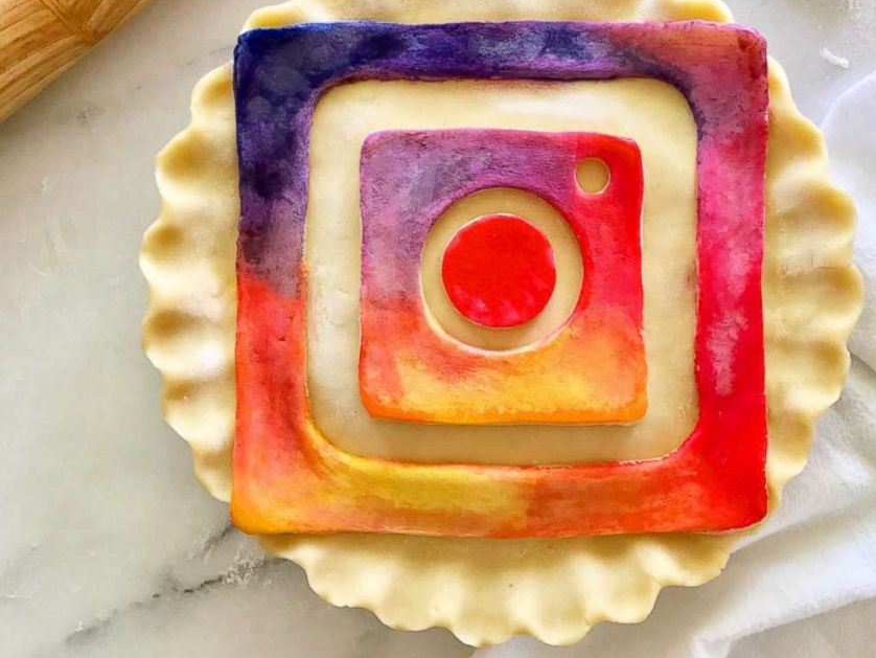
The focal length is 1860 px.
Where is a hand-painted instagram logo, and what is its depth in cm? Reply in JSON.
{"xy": [503, 286], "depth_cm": 61.7}
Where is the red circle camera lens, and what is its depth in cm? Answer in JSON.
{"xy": [499, 271], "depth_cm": 61.7}
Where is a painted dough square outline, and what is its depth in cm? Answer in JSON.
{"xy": [457, 490], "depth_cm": 62.3}
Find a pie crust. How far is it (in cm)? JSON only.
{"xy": [490, 565], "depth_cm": 63.6}
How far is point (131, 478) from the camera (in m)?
0.695
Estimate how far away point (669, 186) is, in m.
0.629
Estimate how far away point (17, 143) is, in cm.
69.9
